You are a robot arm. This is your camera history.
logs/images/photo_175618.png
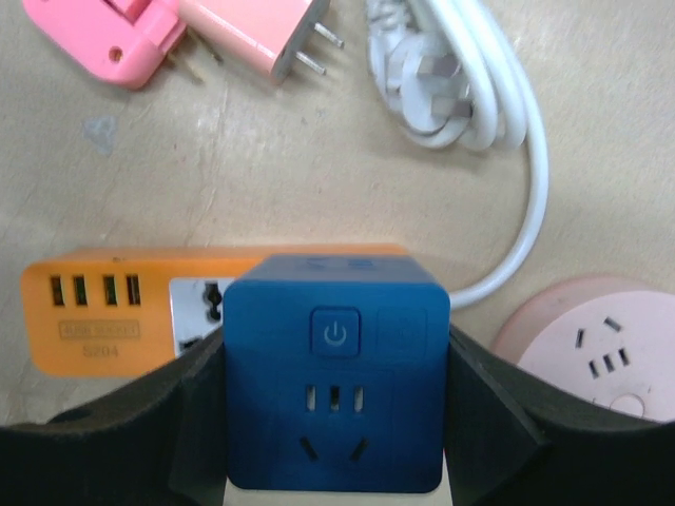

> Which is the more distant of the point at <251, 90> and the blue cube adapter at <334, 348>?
The point at <251, 90>
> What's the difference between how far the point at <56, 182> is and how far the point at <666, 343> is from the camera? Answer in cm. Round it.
Around 3cm
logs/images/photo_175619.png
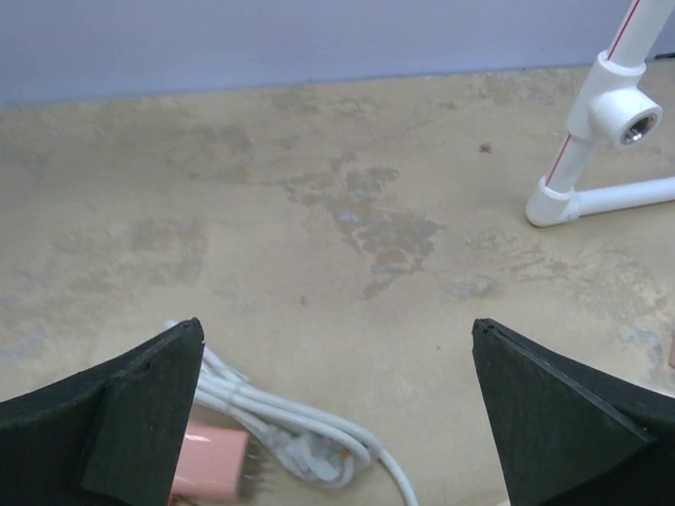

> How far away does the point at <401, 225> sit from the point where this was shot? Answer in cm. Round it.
Around 46cm
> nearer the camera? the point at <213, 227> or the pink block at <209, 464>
The pink block at <209, 464>
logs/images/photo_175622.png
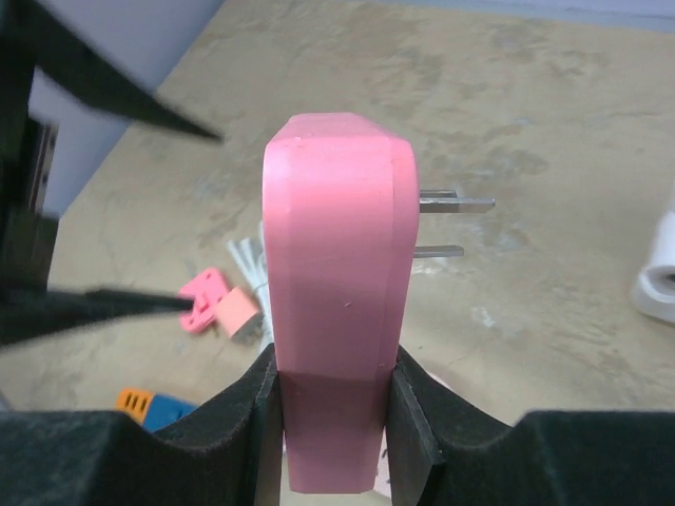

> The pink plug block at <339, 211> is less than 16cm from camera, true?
Yes
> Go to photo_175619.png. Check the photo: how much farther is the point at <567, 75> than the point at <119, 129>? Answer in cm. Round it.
Around 12cm
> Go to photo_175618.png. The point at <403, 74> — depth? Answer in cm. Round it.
Around 16cm
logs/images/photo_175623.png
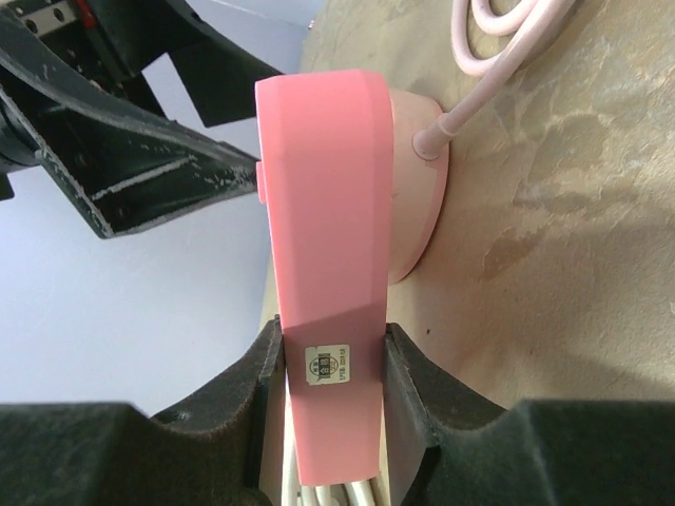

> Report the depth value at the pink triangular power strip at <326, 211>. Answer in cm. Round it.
Around 11cm
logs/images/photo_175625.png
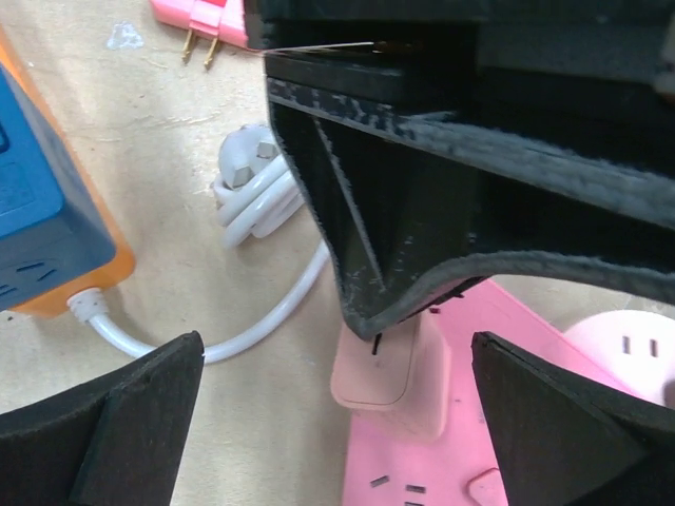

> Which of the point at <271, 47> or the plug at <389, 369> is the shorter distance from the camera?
The point at <271, 47>
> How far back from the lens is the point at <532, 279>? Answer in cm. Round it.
Around 25cm
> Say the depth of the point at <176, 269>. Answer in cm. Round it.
Around 22cm
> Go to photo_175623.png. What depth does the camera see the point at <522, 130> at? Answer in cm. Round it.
Around 16cm
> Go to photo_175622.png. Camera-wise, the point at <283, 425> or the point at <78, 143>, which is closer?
The point at <283, 425>
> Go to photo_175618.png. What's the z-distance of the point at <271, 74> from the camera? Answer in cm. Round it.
Around 18cm
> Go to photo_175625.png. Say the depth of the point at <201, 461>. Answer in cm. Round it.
Around 20cm
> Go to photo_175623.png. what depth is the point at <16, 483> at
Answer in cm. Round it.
Around 3cm
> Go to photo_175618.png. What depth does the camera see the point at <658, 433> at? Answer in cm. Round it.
Around 4cm
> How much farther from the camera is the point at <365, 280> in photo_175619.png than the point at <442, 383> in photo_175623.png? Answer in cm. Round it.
32cm
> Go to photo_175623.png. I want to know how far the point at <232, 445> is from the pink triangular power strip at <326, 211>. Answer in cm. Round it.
Around 6cm
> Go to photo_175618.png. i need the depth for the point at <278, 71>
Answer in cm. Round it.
Around 18cm
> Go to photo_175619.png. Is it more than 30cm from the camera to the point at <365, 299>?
Yes
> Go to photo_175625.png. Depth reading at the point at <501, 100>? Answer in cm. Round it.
Around 6cm
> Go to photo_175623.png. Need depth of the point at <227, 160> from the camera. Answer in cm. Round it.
Around 20cm
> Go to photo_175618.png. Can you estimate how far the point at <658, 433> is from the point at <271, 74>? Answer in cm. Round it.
Around 17cm
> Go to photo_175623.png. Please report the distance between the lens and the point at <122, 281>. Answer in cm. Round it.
Around 64cm
